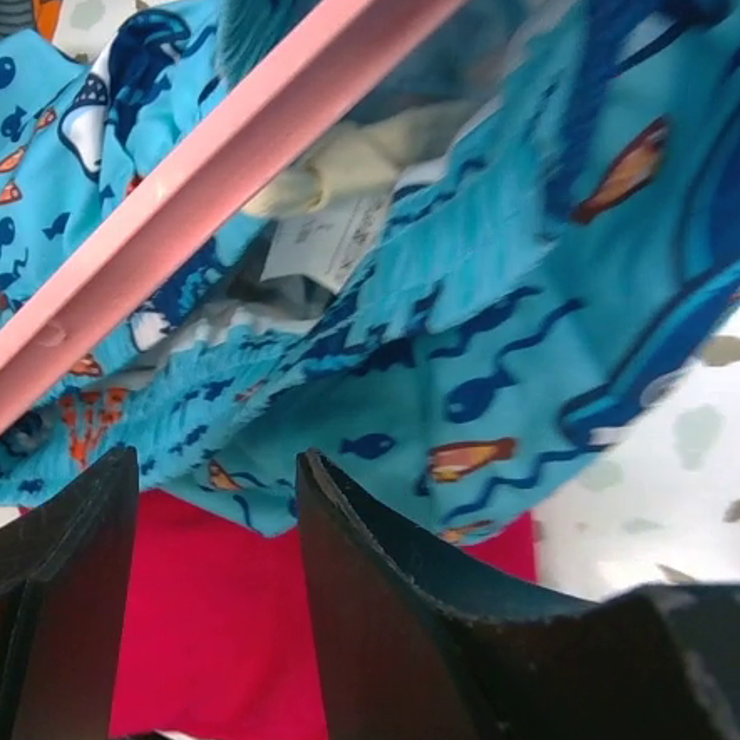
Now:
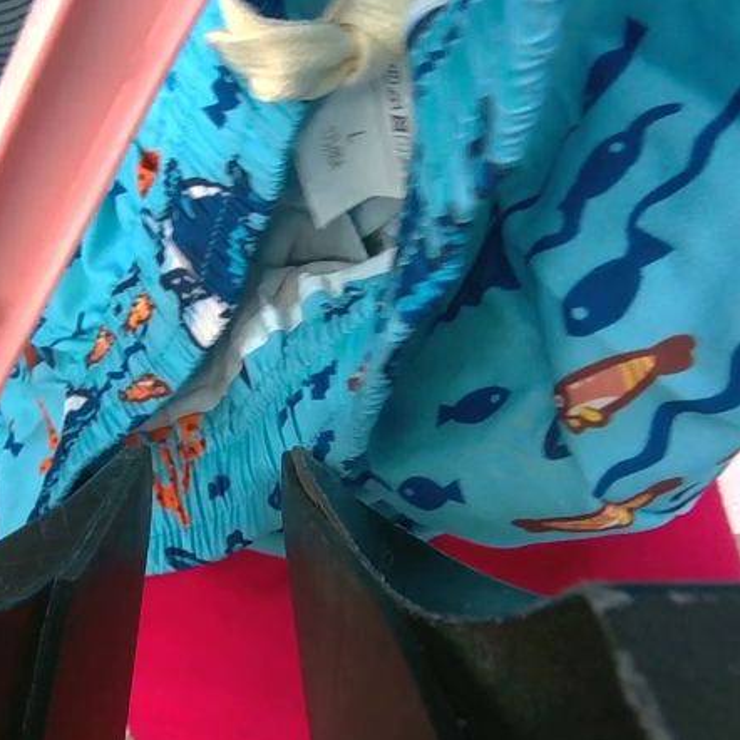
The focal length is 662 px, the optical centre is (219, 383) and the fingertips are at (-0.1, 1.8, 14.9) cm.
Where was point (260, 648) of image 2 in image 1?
[162, 572]
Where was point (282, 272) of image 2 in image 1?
[227, 302]
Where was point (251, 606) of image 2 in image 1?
[159, 537]
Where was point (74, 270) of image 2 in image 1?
[55, 242]
